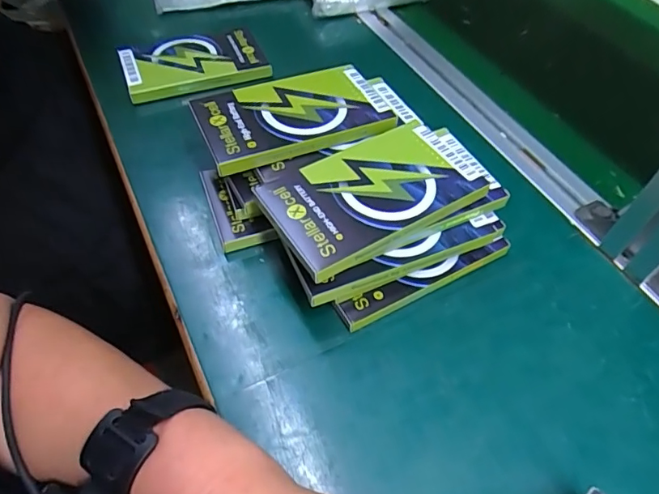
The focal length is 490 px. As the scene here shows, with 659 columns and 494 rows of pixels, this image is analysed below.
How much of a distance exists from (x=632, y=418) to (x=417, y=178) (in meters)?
0.19

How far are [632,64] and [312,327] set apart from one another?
20.77 inches

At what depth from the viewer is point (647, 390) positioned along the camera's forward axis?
0.30 metres

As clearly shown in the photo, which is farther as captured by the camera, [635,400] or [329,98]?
[329,98]

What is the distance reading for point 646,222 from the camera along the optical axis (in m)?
0.33

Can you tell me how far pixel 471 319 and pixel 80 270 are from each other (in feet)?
1.66

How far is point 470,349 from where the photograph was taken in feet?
1.04

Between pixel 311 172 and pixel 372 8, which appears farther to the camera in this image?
pixel 372 8

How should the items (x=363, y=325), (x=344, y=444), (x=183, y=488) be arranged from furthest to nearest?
(x=363, y=325) > (x=344, y=444) > (x=183, y=488)

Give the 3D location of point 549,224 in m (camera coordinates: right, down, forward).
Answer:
(0.172, -0.017, 0.382)

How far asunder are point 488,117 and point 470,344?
0.804ft

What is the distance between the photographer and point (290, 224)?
0.976 feet

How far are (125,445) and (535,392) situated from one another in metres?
0.23

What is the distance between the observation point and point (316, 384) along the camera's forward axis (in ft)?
0.99

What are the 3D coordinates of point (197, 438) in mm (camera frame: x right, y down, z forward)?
(-65, 94, 240)

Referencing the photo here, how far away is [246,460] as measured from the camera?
0.776 ft

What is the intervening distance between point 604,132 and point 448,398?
1.596ft

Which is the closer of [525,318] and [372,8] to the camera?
[525,318]

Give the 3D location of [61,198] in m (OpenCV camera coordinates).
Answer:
(-0.336, -0.060, 0.612)

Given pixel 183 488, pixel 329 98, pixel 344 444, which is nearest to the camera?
pixel 183 488

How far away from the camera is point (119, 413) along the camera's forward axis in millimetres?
255

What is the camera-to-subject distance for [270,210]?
11.98 inches

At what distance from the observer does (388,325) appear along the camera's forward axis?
323 mm
